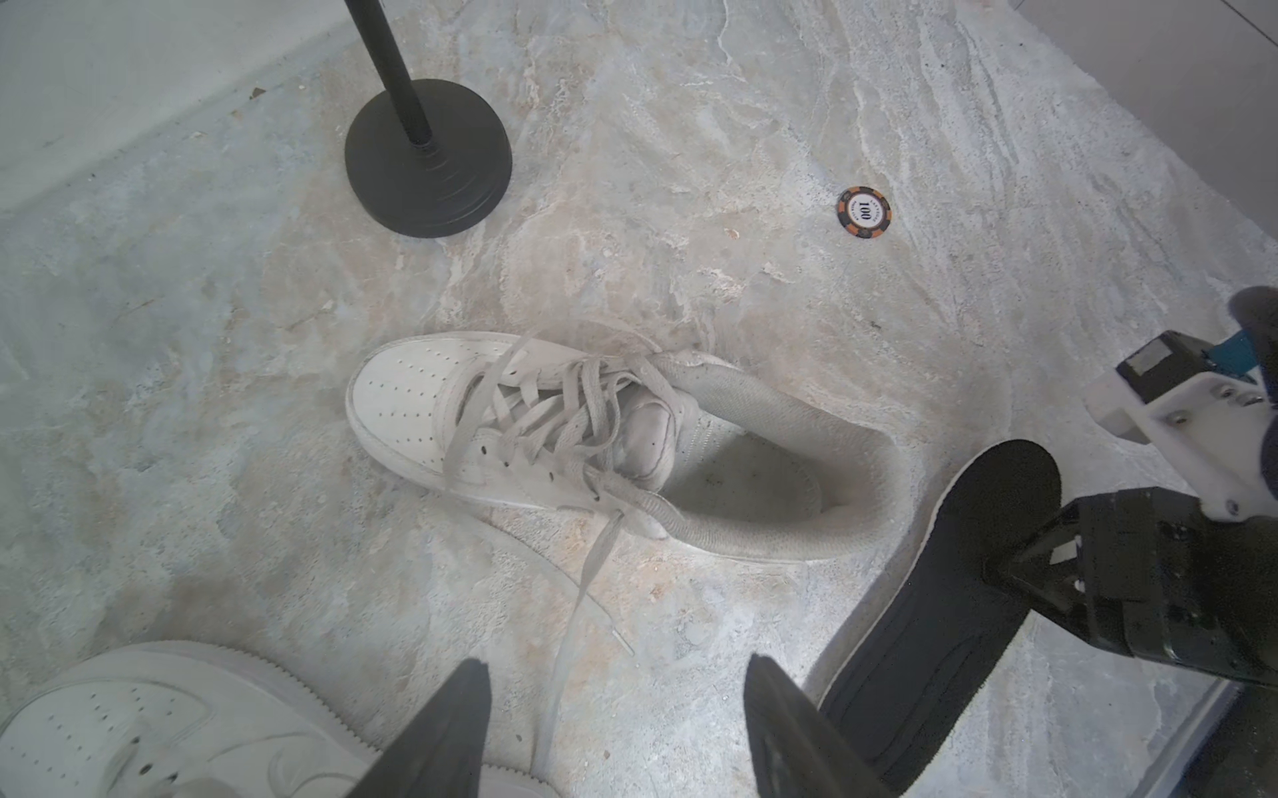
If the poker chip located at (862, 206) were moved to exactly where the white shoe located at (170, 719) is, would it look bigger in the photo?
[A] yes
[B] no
A
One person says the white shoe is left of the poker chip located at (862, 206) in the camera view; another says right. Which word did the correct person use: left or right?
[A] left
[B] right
A
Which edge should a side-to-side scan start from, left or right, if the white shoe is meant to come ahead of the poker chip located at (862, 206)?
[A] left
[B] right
A
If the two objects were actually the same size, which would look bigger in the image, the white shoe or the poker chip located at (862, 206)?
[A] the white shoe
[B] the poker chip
A
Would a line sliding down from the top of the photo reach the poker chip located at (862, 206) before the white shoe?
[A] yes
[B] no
A
